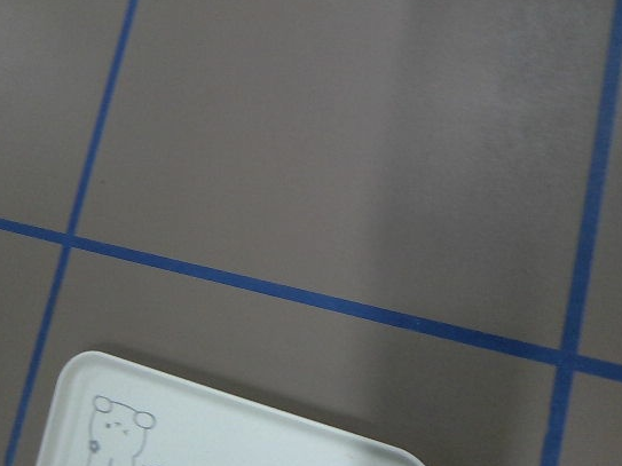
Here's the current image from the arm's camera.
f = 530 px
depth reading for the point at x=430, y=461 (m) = 0.35
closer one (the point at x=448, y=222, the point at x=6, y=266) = point at x=448, y=222
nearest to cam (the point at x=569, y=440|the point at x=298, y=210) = point at x=569, y=440
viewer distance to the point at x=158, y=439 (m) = 0.42
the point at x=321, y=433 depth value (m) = 0.38
